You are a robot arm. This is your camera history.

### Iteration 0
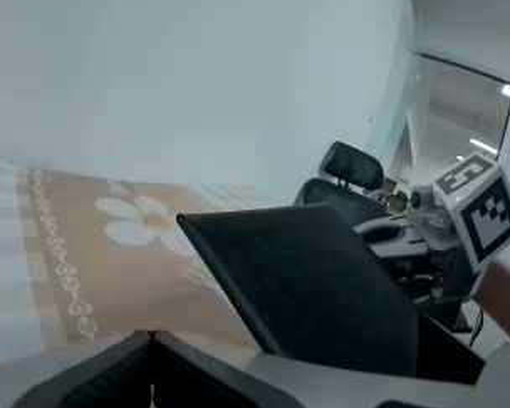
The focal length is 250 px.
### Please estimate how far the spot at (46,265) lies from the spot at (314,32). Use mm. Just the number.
973

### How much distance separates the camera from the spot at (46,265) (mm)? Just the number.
176

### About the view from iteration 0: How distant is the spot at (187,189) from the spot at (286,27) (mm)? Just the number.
541

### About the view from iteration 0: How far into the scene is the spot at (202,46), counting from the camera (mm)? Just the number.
487


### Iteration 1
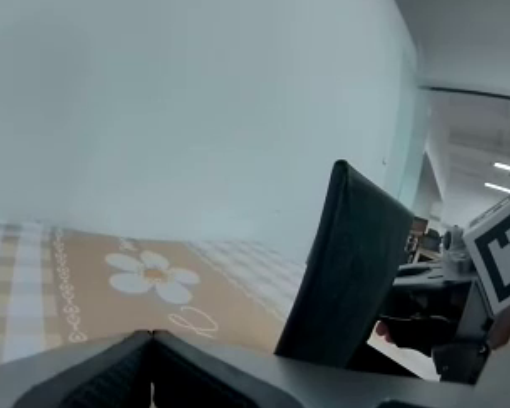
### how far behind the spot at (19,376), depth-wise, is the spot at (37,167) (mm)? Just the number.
305

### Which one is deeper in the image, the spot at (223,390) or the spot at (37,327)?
spot at (37,327)

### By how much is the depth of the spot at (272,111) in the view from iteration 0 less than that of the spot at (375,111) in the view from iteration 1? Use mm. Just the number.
644

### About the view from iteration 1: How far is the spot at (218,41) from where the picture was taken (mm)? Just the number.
589


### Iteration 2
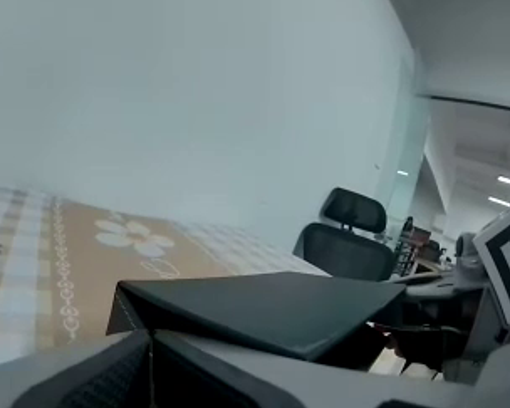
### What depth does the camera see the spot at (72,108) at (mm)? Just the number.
450

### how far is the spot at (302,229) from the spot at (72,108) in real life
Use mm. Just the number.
1081

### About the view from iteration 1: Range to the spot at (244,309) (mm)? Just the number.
407


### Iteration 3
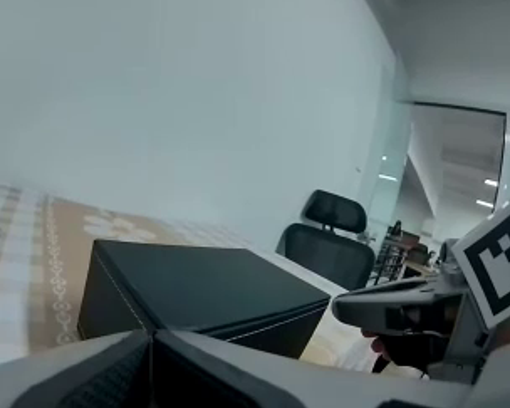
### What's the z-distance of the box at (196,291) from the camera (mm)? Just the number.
164


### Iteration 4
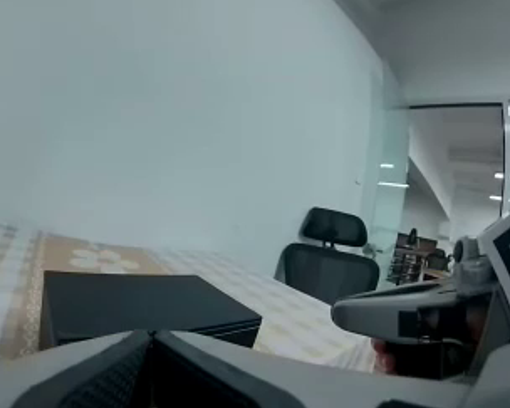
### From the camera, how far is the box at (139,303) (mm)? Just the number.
205

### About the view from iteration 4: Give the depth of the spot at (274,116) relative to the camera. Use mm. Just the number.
1153

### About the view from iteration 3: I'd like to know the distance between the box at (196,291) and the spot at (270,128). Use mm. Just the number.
974

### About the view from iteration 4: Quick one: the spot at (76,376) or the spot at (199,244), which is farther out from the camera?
spot at (199,244)

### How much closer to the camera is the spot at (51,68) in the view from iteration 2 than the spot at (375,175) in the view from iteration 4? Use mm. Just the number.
1637

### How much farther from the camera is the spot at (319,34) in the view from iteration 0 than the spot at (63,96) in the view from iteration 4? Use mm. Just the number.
293

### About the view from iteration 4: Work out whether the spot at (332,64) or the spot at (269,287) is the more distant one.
spot at (332,64)

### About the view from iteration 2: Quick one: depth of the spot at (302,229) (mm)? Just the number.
1266

